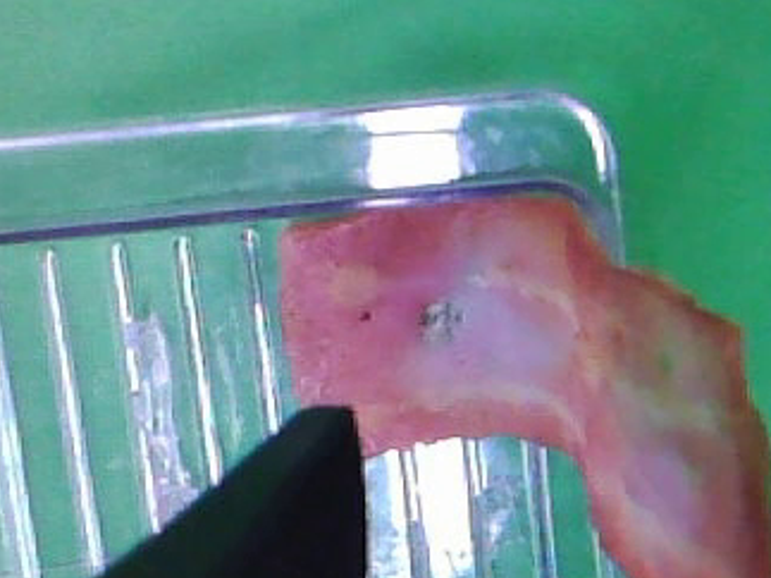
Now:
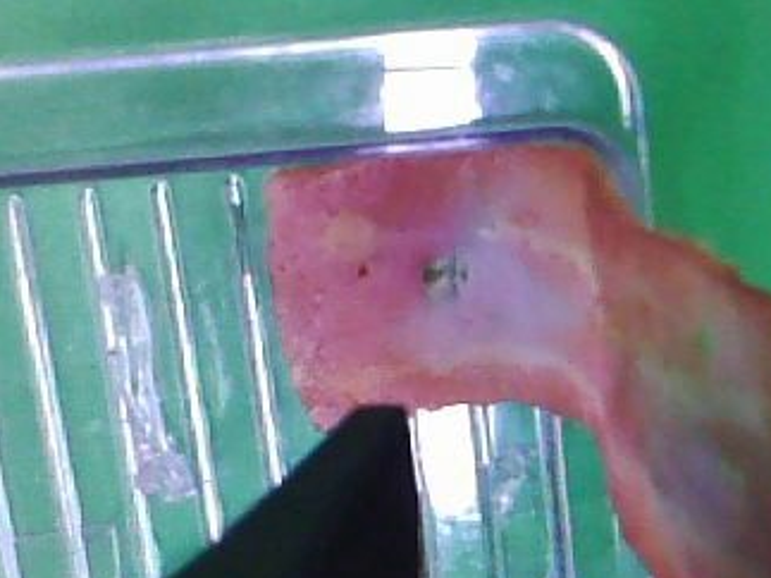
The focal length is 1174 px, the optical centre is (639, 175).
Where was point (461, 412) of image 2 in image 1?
[455, 446]
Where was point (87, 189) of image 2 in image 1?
[115, 243]
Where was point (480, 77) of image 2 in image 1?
[474, 139]
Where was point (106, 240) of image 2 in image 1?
[132, 290]
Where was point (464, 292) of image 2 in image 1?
[457, 334]
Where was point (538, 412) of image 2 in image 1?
[524, 444]
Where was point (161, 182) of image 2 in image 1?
[183, 236]
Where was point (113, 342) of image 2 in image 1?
[136, 384]
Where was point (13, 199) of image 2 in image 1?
[48, 253]
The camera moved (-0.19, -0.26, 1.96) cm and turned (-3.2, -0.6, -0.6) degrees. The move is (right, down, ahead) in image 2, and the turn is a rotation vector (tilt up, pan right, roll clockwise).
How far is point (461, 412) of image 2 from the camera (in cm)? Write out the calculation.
In image 1: (455, 446)
Lens distortion: small
With the camera's turn undone = (455, 446) rotated by (3.2, 0.6, 0.6) degrees = (467, 376)
Disparity in y = 376 - 412 = -36 px
Pixels from centre = 376 - 175 = 201 px
Depth = (focal length * move down - pixels from centre * move ahead) / disparity = (1174 * (-0.26) - 201 * 1.96) / (-36) = (-305.24 - 393.96) / (-36) = -699.2 / (-36) = 19.4 cm
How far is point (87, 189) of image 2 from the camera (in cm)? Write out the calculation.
In image 1: (115, 243)
Lens distortion: small
With the camera's turn undone = (115, 243) rotated by (3.2, 0.6, 0.6) degrees = (130, 172)
Disparity in x = 130 - 87 = 43 px
Pixels from centre = 130 - 639 = -509 px
Depth = (focal length * move right - pixels from centre * move ahead) / disparity = (1174 * (-0.19) - (-509) * 1.96) / 43 = (-223.06 - (-997.64)) / 43 = 774.58 / 43 = 18.0 cm
